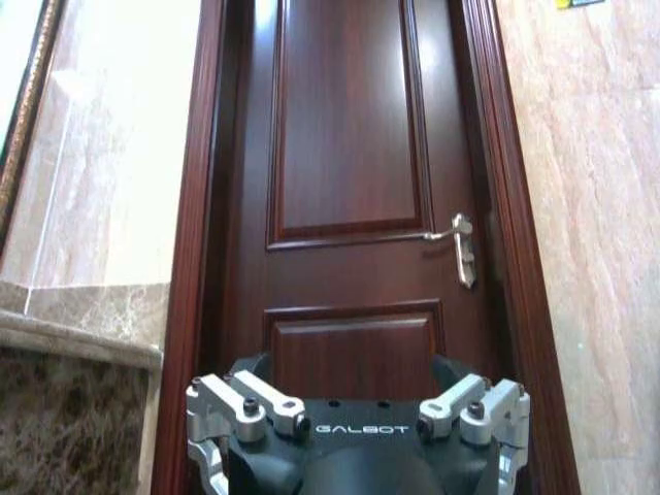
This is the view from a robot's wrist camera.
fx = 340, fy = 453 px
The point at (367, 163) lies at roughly 956 mm from the camera.
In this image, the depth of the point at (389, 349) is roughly 830 mm.
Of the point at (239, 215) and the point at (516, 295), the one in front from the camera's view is the point at (516, 295).
